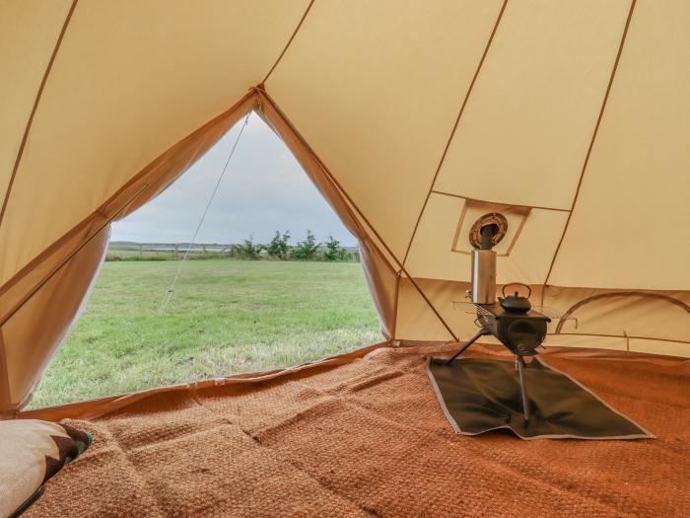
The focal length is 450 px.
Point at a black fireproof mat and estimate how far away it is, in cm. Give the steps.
Pixel: (504, 405)
Opposite edges: (431, 381), (652, 436)
Apparent span = sqrt((652 - 431)**2 + (436 - 381)**2) = 228 px
Actual span ~ 92.4 cm
Distance = focal length * actual span / apparent span = 450 * 92.4 / 228 = 182.4 cm
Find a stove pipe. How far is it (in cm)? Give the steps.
Pixel: (484, 268)
Opposite edges: (482, 303), (487, 225)
Apparent span = sqrt((487 - 482)**2 + (303 - 225)**2) = 78 px
Actual span ~ 34.3 cm
Distance = focal length * actual span / apparent span = 450 * 34.3 / 78 = 197.9 cm
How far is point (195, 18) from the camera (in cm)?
164.5
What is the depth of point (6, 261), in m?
1.674
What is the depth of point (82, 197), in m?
1.791
